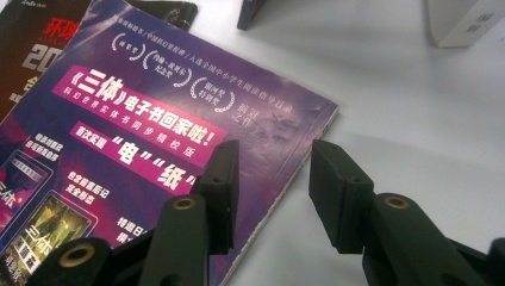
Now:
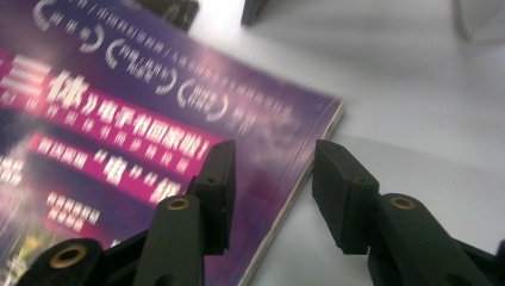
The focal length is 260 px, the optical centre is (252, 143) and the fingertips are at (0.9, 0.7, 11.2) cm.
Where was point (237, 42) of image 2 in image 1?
[235, 43]
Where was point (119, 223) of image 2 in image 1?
[127, 199]
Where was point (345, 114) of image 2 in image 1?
[339, 115]
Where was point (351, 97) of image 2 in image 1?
[344, 99]
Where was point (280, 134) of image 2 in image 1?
[280, 129]
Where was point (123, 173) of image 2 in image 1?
[135, 154]
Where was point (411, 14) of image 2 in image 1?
[388, 23]
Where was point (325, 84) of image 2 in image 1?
[321, 85]
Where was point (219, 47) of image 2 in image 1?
[224, 48]
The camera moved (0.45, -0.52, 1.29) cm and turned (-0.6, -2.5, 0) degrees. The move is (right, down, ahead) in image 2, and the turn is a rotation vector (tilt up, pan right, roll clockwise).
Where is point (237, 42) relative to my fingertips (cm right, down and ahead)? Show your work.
Match in image 1: (235, 43)
Lens distortion: small
Corrected for the turn = (235, 43) rotated by (0.6, 2.5, 0) degrees = (246, 40)
Disparity in x = 246 − 237 = 9 px, too small to triangulate
Depth ≈ 15.1 cm
Right of the camera = (x − centre x) × depth ÷ focal length = (237 − 252) × 15.1 ÷ 260 = -0.9 cm
Down from the camera = (y − centre y) × depth ÷ focal length = (42 − 143) × 15.1 ÷ 260 = -5.9 cm
From the fingertips = (right, down, depth) − fingertips = (-0.9, -5.9, 15.1) − (0.9, 0.7, 11.2) = (-1.8, -6.6, 3.9) cm
Between the fingers? no
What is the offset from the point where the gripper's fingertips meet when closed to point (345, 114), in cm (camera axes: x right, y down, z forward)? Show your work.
Match in image 1: (339, 115)
Lens distortion: small
Corrected for the turn = (339, 115) rotated by (0.6, 2.5, 0) degrees = (352, 112)
Disparity in x = 352 − 345 = 7 px, too small to triangulate
Depth ≈ 11.7 cm
Right of the camera = (x − centre x) × depth ÷ focal length = (345 − 252) × 11.7 ÷ 260 = 4.2 cm
Down from the camera = (y − centre y) × depth ÷ focal length = (114 − 143) × 11.7 ÷ 260 = -1.3 cm
From the fingertips = (right, down, depth) − fingertips = (4.2, -1.3, 11.7) − (0.9, 0.7, 11.2) = (3.3, -2.0, 0.5) cm
Between the fingers? maybe
